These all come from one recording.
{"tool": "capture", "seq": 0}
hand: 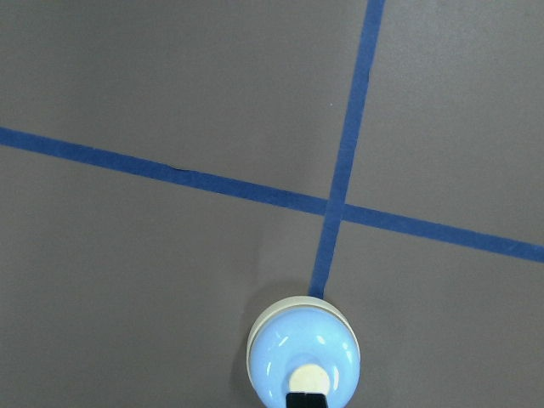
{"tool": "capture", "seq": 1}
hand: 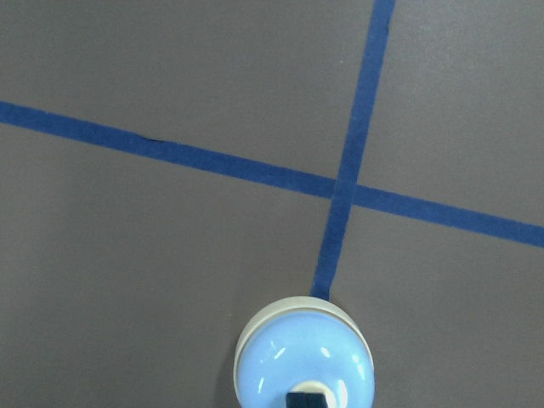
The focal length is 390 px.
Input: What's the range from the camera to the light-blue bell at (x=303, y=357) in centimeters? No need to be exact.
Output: Approximately 16 centimeters.
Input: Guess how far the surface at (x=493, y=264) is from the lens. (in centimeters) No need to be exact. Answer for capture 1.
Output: Approximately 19 centimeters.
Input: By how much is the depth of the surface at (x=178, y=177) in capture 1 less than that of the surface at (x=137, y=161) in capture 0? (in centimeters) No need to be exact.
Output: 4 centimeters.
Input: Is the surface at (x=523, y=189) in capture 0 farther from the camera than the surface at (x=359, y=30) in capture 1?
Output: Yes.
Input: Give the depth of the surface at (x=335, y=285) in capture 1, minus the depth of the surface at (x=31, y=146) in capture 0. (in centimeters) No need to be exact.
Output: -4 centimeters.
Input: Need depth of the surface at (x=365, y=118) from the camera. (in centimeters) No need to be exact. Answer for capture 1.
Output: Approximately 19 centimeters.
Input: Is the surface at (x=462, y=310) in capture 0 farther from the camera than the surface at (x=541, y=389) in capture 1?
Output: Yes.
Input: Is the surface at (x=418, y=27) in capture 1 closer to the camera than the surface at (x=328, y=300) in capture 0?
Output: Yes.
